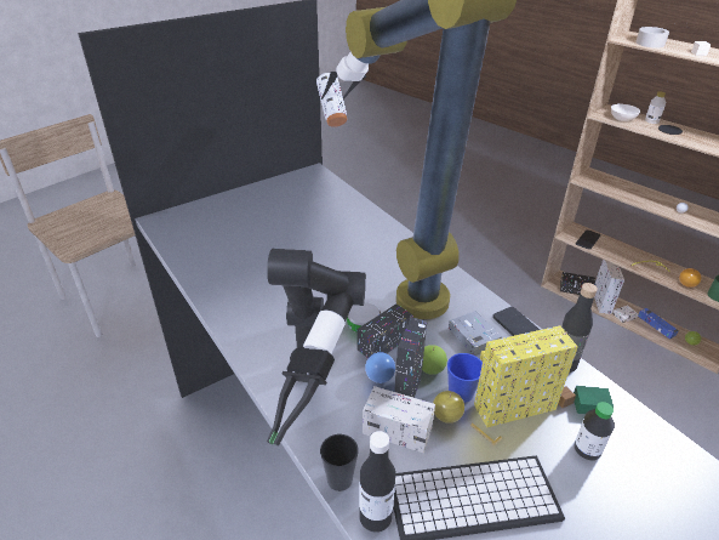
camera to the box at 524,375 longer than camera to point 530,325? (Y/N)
N.
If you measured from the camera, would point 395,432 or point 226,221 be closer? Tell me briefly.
Of point 226,221 and point 395,432, the one nearer the lens is point 395,432.
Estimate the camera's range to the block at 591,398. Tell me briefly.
From the lens, the block at 591,398 is about 1.20 m away.
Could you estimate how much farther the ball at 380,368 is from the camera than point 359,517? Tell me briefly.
Taking point 359,517 as the reference, the ball at 380,368 is farther away by 0.21 m.
